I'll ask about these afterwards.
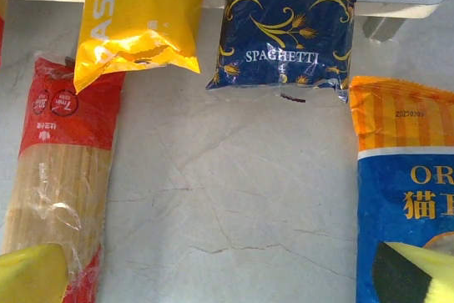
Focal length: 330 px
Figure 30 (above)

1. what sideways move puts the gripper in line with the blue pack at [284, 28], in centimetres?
right by 3.7
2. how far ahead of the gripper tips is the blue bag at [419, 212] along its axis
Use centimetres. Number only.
8.1
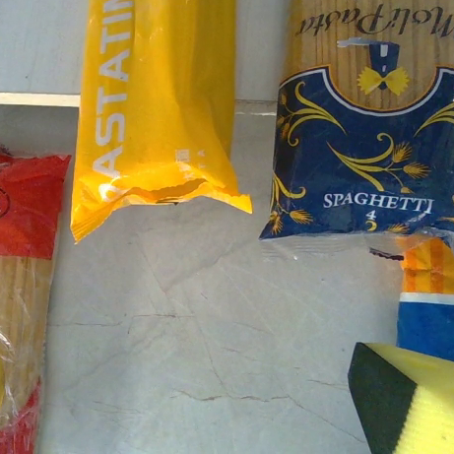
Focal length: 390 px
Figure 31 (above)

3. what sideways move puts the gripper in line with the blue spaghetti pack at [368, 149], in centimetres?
right by 7.7
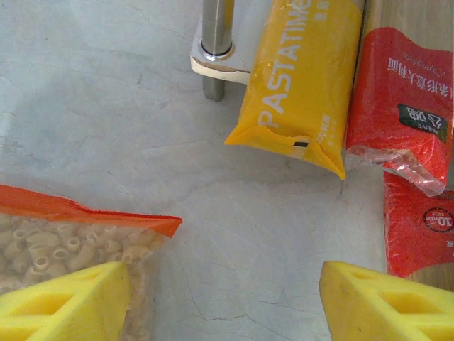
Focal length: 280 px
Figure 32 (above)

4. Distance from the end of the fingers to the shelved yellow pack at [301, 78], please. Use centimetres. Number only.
15.0
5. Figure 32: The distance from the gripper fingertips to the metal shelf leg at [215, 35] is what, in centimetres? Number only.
18.7
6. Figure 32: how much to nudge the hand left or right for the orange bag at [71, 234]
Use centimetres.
left by 11.0
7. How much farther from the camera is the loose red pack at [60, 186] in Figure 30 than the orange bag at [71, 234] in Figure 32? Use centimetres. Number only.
5.1
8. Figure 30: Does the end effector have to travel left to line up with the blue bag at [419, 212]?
No
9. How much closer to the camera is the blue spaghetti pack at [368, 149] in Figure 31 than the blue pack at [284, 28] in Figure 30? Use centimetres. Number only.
2.6
